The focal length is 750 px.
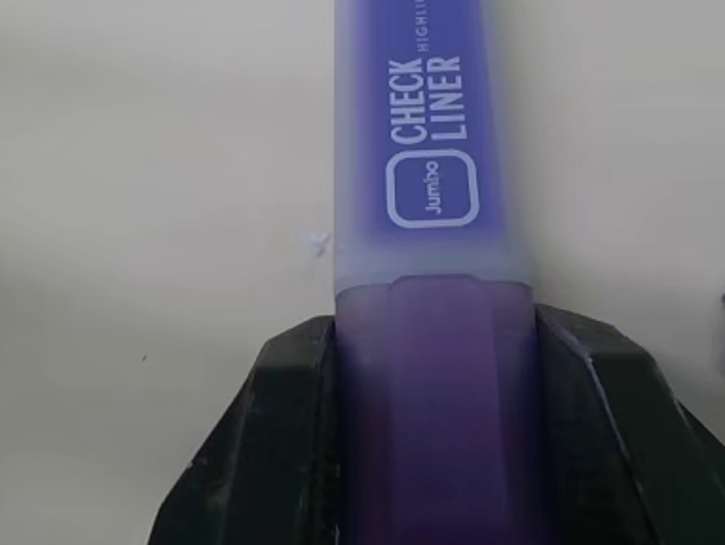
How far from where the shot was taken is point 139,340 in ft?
0.36

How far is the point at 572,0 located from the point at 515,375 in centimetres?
8.8

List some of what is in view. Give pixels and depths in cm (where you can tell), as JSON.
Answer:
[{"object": "purple marker", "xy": [433, 204], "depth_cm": 10.0}, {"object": "cream worktop", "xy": [12, 183]}]

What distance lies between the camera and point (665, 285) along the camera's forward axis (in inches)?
4.49

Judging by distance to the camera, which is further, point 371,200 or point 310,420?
point 371,200

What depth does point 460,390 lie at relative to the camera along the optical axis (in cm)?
8.4

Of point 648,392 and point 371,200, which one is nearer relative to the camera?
point 648,392

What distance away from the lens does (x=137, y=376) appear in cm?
10.8

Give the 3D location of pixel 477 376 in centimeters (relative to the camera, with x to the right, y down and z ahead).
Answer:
(1.3, 1.2, 8.4)

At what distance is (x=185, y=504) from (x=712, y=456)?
4.6 cm

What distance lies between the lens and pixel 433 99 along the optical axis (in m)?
0.11

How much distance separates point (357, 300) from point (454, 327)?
12mm

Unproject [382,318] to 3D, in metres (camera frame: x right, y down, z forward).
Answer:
(0.002, 0.005, 0.088)

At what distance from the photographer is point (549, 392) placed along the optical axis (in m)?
0.09

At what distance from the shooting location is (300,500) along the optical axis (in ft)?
0.21

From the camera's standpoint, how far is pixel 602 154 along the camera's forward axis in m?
0.12

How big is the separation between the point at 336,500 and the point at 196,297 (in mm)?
46
